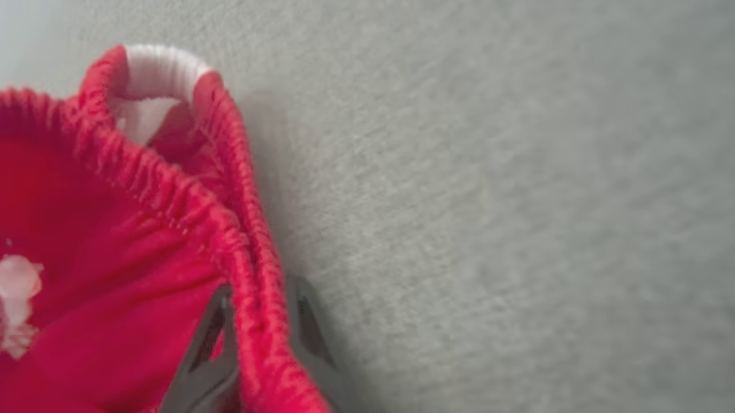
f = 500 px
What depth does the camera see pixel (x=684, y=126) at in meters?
0.079 m
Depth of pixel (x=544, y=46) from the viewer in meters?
0.094 m
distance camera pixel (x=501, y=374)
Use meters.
0.079 m
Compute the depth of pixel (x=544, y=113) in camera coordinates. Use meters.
0.090 m
